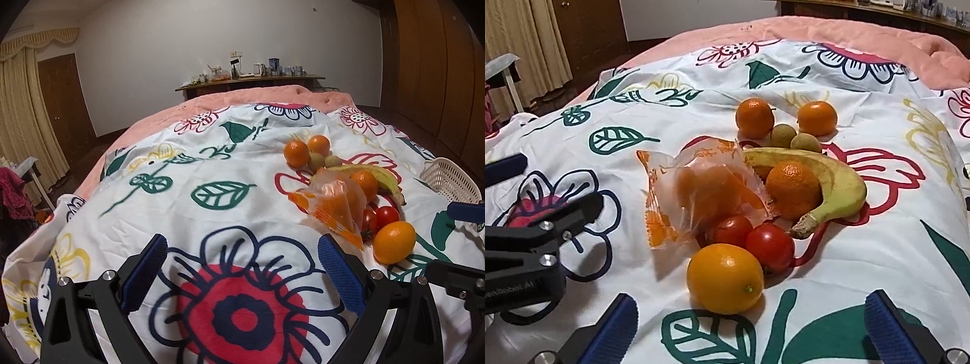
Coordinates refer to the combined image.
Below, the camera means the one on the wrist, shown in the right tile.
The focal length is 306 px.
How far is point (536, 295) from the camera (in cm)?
10.4
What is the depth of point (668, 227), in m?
0.180
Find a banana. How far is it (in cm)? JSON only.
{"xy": [832, 179], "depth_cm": 19.7}
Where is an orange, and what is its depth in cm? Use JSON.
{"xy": [725, 277], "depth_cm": 14.6}
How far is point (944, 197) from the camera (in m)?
0.201
